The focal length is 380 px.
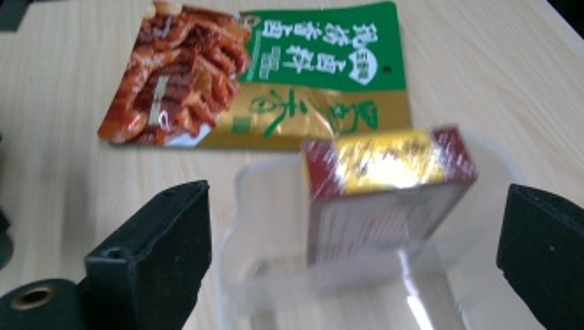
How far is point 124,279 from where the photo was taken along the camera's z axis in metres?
0.063

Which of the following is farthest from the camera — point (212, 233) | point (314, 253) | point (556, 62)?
point (556, 62)

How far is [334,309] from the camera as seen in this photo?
0.224 metres

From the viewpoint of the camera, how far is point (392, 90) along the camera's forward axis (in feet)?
0.997

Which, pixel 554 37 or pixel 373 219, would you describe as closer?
pixel 373 219

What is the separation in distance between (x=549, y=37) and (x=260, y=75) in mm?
280

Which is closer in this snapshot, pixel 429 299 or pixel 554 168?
pixel 429 299

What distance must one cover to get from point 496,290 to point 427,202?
0.300 feet

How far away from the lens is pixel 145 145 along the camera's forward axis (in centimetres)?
28.9

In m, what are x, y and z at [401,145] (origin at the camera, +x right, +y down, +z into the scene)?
(0.039, -0.007, 0.134)

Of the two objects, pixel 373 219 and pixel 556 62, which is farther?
pixel 556 62

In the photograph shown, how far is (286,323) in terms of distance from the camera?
221 mm

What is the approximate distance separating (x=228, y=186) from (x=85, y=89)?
0.153 metres

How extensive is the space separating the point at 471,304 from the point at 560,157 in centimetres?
14.8

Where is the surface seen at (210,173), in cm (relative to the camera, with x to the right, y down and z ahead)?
(-5.7, 0.6, 27.6)

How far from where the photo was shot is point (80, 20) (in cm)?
36.5

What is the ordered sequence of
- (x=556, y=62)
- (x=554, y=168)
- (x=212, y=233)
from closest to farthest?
(x=212, y=233), (x=554, y=168), (x=556, y=62)

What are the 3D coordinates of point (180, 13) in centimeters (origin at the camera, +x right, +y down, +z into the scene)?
(-10.0, -13.8, 35.8)

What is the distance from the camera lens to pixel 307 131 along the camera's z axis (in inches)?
11.36

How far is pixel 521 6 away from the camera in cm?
37.9

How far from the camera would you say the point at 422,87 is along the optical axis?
319mm

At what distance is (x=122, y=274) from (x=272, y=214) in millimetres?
137

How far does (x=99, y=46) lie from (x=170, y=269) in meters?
0.331
